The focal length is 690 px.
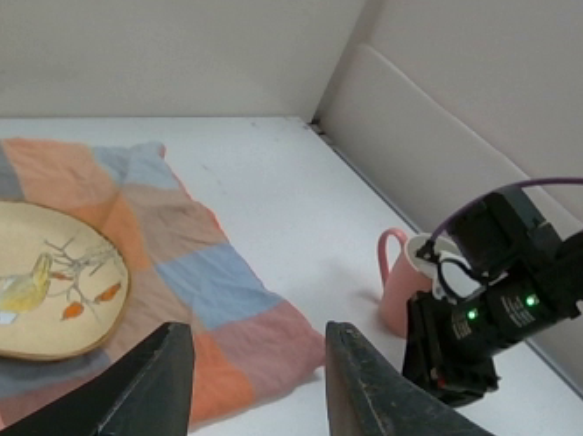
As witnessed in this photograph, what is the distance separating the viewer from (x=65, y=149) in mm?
760

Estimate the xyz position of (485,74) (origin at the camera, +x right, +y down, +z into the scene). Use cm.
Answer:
(26.8, -19.7, 96.0)

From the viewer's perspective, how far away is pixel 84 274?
64.6cm

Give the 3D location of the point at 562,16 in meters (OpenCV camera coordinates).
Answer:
(0.339, -0.251, 0.873)

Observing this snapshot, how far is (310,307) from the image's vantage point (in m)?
0.764

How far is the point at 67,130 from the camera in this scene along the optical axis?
0.849 meters

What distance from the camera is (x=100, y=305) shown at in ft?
2.035

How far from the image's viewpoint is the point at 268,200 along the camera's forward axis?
2.966 feet

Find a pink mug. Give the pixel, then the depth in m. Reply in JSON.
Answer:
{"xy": [396, 282], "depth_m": 0.763}

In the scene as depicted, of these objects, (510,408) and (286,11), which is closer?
(510,408)

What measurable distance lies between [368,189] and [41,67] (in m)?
0.488

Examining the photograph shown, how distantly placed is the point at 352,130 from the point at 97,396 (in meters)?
1.072

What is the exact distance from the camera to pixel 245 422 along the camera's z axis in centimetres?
59.7

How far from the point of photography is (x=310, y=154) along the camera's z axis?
1.053 meters

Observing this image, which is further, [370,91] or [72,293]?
[370,91]

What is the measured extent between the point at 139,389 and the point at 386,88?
1.030 metres

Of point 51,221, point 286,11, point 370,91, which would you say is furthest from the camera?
point 370,91

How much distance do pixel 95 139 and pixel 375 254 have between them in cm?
38.6
